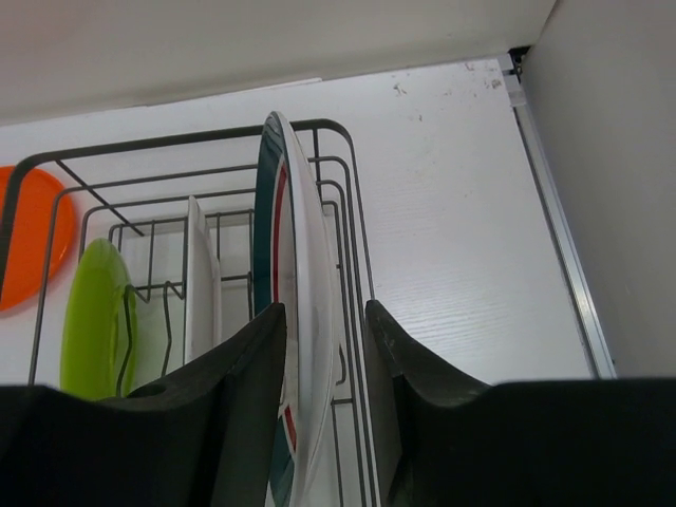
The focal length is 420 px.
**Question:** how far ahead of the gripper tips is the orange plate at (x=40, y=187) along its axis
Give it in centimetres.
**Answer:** 23.6 cm.

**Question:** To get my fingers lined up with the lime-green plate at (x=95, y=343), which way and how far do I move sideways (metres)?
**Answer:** 0.138 m to the left.

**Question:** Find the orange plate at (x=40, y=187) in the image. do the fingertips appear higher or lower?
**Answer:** Lower.

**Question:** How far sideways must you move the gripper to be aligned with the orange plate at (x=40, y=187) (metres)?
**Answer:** 0.291 m to the left.

